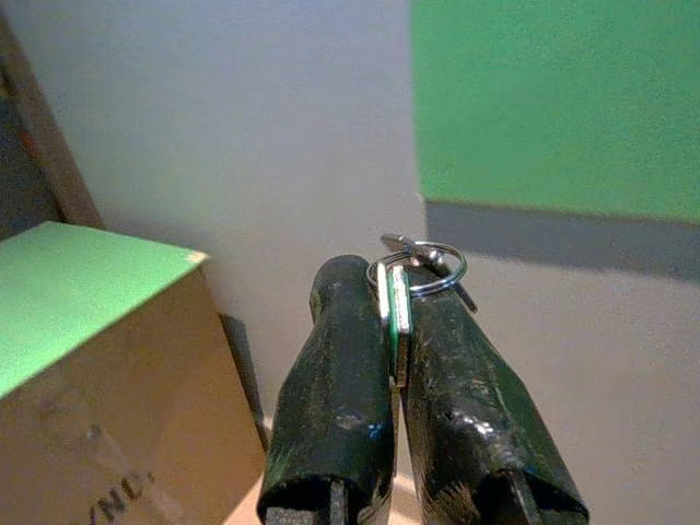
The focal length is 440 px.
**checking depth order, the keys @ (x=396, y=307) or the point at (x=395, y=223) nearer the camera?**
the keys @ (x=396, y=307)

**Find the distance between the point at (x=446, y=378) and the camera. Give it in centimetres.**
6.2 centimetres

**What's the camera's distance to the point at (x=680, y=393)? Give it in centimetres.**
40.2 centimetres

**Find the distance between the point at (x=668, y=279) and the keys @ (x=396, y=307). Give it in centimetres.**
37.6 centimetres

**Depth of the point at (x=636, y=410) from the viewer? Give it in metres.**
0.435 metres

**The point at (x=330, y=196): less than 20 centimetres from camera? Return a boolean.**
false

